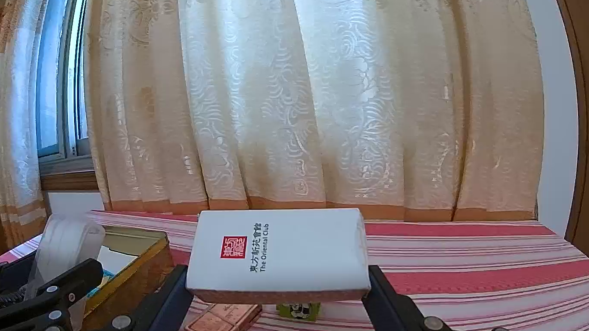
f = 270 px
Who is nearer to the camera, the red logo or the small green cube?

The red logo.

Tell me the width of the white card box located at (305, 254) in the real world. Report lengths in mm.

42 millimeters.

